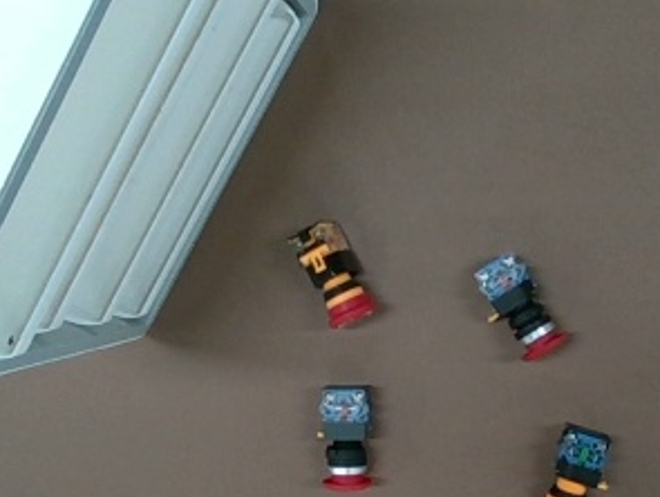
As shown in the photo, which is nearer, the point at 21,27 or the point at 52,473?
the point at 21,27

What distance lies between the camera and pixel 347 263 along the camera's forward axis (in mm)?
655

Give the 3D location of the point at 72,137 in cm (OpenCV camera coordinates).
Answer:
(-12.0, -5.1, 43.8)

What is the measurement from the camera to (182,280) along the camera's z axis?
0.687 metres

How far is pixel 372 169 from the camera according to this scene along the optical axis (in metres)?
0.661

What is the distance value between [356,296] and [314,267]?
1.47 inches

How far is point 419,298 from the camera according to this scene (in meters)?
0.655

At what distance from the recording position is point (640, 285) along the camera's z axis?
2.054ft

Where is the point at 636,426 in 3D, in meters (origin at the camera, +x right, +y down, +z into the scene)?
(0.232, 0.134, 0.626)

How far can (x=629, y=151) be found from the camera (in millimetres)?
628

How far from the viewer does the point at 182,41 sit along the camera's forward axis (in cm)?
48.2

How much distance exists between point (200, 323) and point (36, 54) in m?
0.322

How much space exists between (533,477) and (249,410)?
22.6 cm

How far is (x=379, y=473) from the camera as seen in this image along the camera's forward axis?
661 mm

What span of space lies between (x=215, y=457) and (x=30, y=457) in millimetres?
151

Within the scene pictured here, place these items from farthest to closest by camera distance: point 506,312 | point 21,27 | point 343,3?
point 343,3 > point 506,312 > point 21,27

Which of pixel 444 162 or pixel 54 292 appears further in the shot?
pixel 444 162

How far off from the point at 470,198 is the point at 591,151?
0.095 m

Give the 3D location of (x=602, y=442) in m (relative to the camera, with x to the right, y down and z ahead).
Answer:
(0.200, 0.141, 0.607)

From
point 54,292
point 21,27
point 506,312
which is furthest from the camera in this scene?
point 506,312

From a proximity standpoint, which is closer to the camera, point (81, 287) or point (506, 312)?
point (81, 287)

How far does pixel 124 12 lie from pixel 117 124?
6.6 cm

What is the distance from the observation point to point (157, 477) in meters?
0.692
